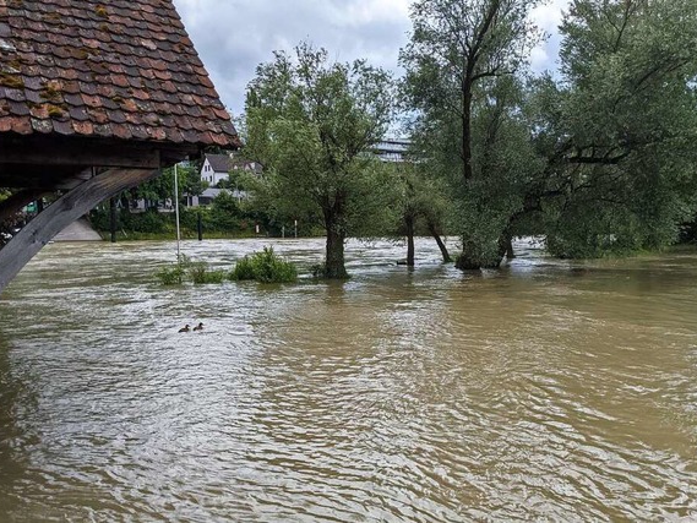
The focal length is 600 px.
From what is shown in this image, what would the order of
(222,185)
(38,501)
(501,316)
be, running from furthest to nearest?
(222,185)
(501,316)
(38,501)

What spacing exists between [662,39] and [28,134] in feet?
62.9

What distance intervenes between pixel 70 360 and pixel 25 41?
5417mm

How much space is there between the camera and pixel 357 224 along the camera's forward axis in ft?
65.3

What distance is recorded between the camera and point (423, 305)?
14.9 m

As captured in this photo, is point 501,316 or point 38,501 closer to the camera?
point 38,501

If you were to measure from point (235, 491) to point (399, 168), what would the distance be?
67.0 ft

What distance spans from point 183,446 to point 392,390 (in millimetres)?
2801

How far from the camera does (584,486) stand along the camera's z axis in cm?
476

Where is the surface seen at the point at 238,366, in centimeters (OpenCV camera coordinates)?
(-162, 154, 877)

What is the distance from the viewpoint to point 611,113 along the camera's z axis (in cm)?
1928

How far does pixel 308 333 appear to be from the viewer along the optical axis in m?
11.2

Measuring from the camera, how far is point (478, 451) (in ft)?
18.0

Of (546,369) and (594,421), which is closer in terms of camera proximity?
(594,421)

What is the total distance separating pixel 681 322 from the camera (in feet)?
39.5

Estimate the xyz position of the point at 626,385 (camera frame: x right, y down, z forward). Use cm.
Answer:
(347, 155, 758)

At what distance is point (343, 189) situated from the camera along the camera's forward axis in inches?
745

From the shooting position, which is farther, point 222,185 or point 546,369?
point 222,185

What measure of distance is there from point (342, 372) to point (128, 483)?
391 centimetres

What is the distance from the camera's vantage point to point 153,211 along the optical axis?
58694 millimetres

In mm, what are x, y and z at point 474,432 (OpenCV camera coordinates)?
(1246, 1696, 5966)

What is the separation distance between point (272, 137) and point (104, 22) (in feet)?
44.1

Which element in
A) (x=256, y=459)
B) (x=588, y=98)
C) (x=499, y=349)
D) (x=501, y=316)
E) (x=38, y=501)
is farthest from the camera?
(x=588, y=98)
